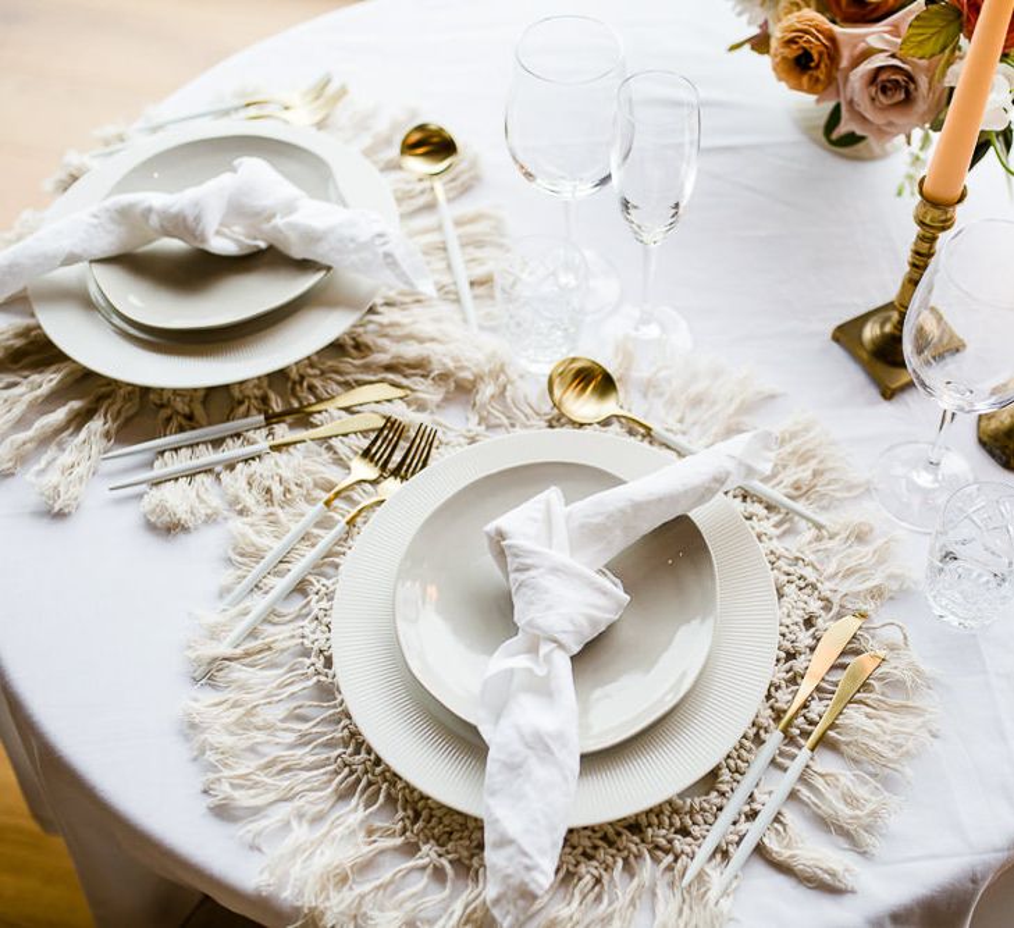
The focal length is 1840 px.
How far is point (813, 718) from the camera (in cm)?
105.0
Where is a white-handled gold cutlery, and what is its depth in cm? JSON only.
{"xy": [263, 419], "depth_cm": 120.8}
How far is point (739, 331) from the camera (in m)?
1.249
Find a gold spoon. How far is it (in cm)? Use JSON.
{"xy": [602, 402], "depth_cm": 119.9}
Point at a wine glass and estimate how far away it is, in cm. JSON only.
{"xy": [568, 121], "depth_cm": 117.4}
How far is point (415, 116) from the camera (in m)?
1.390
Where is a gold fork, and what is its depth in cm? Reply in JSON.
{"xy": [331, 537], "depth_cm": 114.0}
